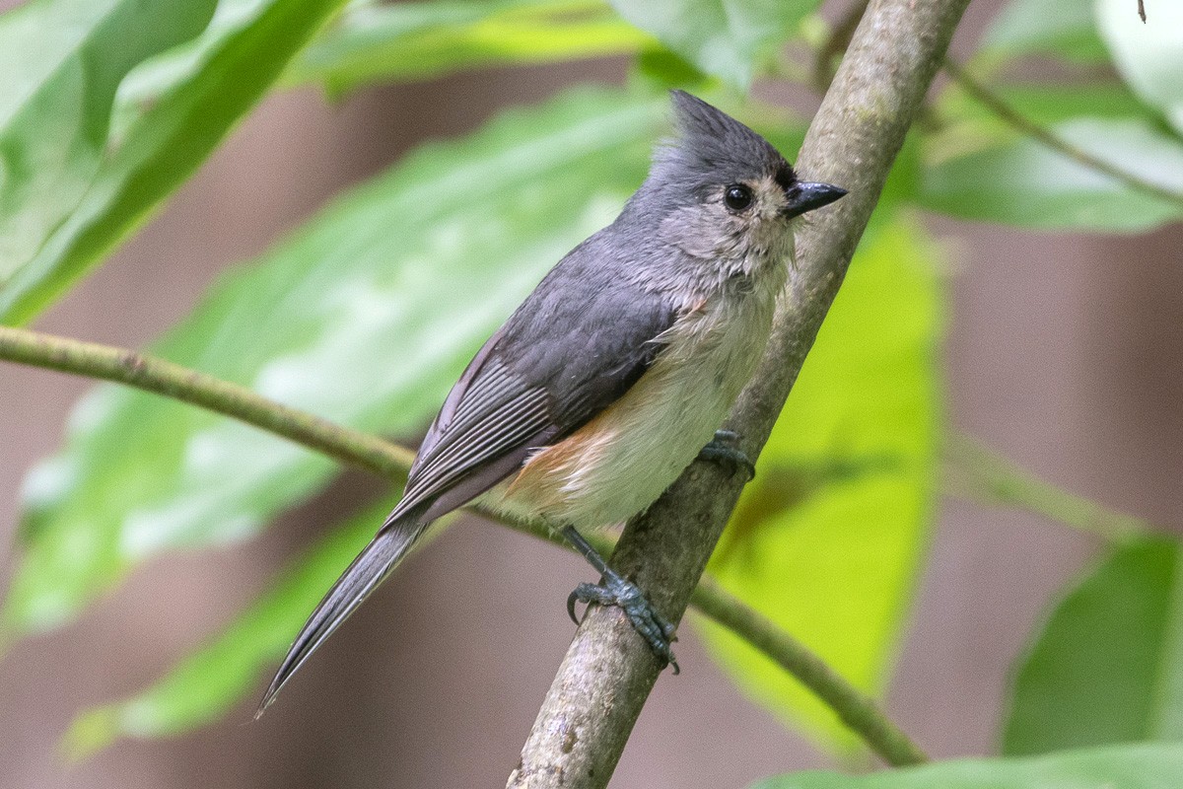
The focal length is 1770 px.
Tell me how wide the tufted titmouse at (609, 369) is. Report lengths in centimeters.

5 cm.

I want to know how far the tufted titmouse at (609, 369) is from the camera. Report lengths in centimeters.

30 cm.

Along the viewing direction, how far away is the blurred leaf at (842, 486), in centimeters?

38 cm.

